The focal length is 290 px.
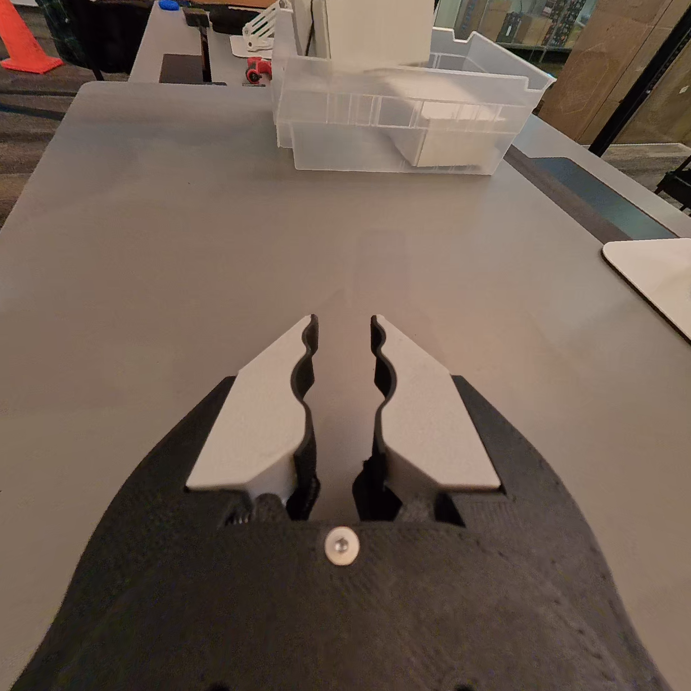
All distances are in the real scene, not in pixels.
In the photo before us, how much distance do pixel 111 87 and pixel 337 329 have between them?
0.55 metres

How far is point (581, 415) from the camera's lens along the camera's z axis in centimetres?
20.0

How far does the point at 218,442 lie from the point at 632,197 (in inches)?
22.93

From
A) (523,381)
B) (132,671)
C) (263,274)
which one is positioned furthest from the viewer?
(263,274)

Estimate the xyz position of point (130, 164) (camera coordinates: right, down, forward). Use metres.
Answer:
(-0.235, -0.199, 0.318)

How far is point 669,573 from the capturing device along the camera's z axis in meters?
0.15

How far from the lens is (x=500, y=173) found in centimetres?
40.0

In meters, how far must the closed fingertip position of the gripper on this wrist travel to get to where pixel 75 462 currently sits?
0.16

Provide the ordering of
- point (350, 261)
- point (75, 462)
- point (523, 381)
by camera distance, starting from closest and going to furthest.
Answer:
point (75, 462)
point (523, 381)
point (350, 261)

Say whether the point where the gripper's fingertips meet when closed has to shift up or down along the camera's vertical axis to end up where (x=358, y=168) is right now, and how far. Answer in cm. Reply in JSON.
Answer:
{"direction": "up", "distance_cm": 20.4}

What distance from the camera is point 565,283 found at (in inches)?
10.99

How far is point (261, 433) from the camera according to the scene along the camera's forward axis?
74 mm

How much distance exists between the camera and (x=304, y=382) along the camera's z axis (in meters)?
0.10

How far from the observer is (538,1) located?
366.0 cm

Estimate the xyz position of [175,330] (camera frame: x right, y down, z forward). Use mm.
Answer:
(-120, -11, 205)

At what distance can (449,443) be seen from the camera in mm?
72

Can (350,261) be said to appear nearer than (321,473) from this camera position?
No

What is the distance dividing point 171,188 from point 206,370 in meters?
0.23

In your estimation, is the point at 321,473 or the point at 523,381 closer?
the point at 321,473

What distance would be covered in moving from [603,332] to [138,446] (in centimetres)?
35.1

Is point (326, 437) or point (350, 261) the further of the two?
point (350, 261)

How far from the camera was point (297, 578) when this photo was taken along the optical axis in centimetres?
4.6

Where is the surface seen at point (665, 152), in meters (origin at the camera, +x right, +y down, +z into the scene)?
(2.973, -1.788, 2.689)

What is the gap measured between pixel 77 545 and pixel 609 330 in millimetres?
383

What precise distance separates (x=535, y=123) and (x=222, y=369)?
27.12 inches

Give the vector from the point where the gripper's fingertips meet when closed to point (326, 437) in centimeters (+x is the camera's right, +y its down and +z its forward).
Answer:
(-1.2, 7.0, 2.1)

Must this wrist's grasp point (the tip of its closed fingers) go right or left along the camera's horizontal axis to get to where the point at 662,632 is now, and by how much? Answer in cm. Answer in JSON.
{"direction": "right", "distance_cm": 15.0}
